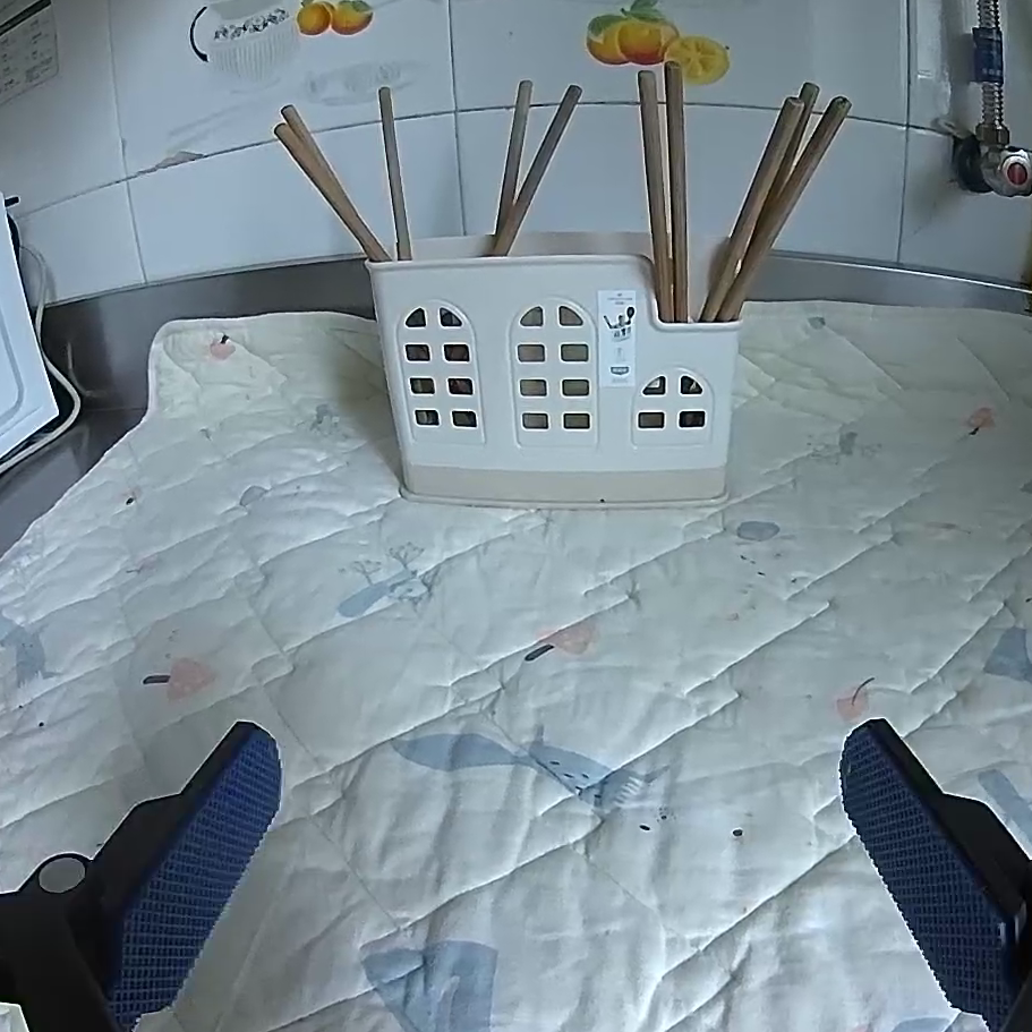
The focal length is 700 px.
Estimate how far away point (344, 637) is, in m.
0.307
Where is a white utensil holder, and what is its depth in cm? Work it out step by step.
Location: (542, 383)
Edges: (386, 372), (735, 366)
Size in the image = √((735 − 386)² + (372 − 366)²) = 349 px
Actual size ≈ 18.6 cm
Distance = focal length × actual size / size in the image = 700 × 18.6 / 349 = 37.3 cm
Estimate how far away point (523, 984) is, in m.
0.174
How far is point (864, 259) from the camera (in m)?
0.454
